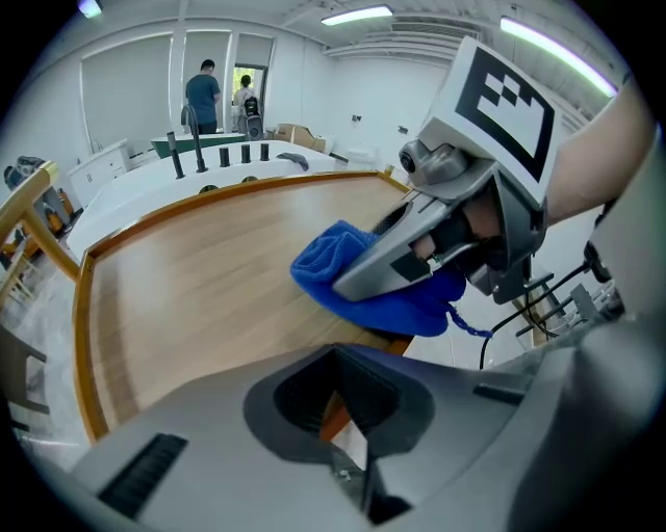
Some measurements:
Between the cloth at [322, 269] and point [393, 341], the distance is 9 centimeters.
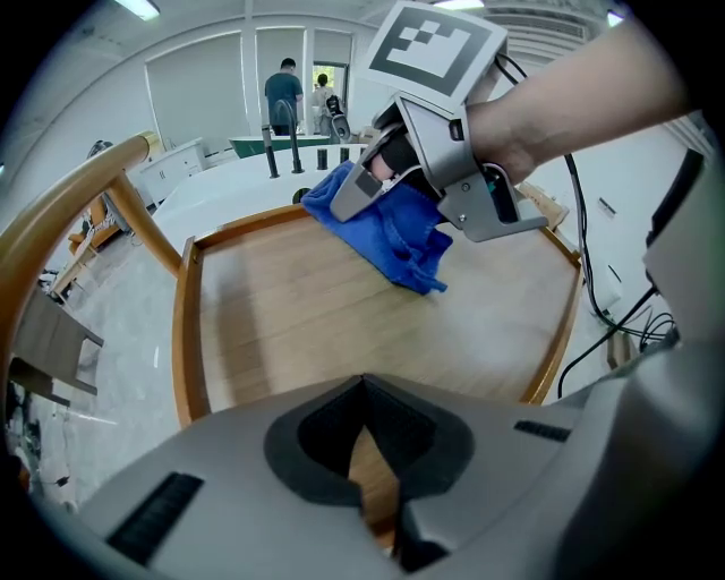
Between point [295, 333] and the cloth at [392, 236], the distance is 11 centimeters.
